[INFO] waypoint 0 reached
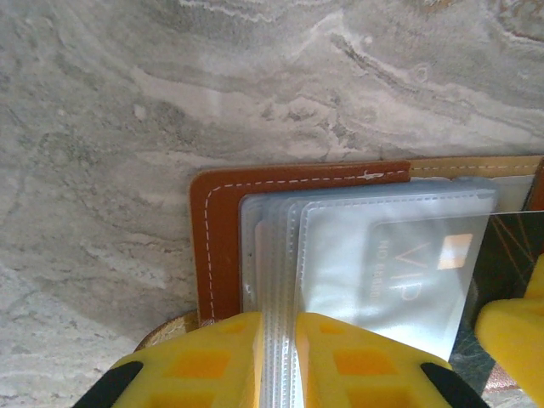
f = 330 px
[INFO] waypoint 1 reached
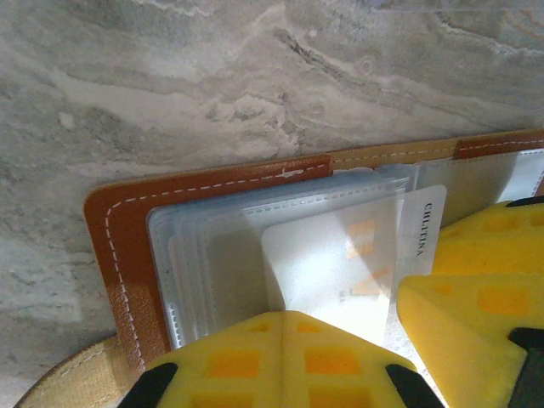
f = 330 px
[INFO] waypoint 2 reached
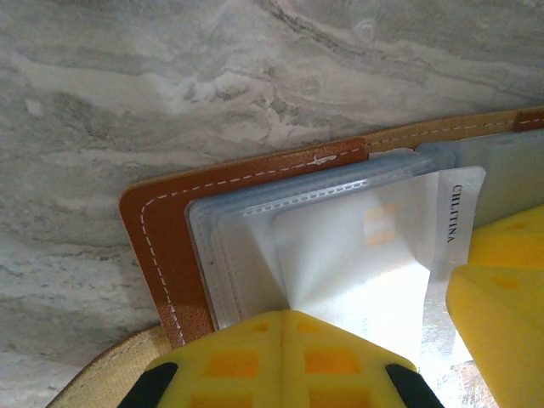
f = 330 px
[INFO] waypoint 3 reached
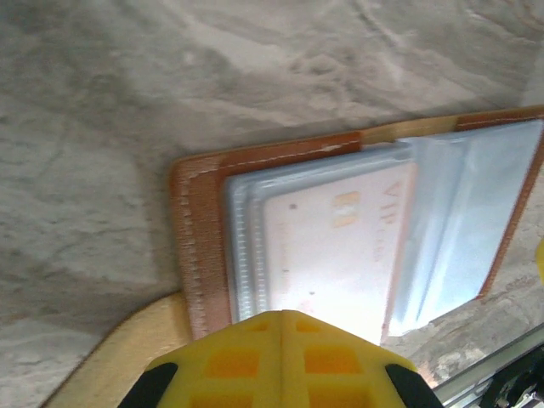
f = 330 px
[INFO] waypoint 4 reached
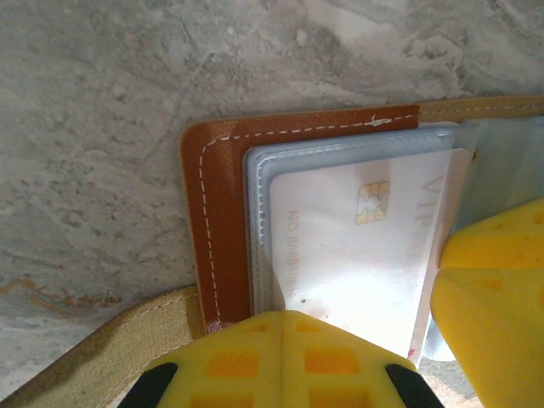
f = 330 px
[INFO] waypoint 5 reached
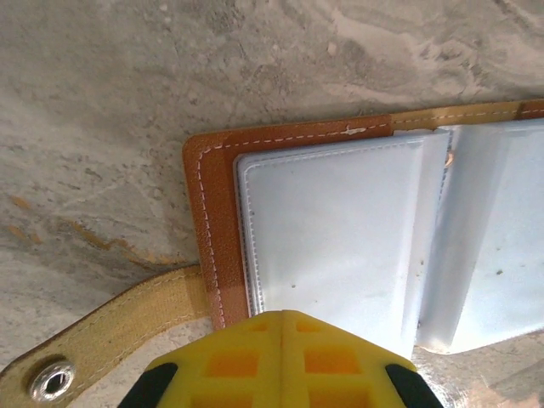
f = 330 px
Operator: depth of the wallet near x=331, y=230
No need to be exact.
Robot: 10 centimeters
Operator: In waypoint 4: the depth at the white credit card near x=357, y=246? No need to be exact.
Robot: 9 centimeters
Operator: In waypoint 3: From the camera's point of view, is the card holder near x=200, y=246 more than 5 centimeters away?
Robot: Yes
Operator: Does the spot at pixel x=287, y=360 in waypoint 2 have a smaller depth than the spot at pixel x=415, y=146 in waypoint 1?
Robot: Yes
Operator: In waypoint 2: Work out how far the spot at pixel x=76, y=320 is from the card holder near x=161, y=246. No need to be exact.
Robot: 3 centimeters
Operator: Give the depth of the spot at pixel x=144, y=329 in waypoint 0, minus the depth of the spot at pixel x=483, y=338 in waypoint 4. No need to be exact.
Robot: 2 centimeters
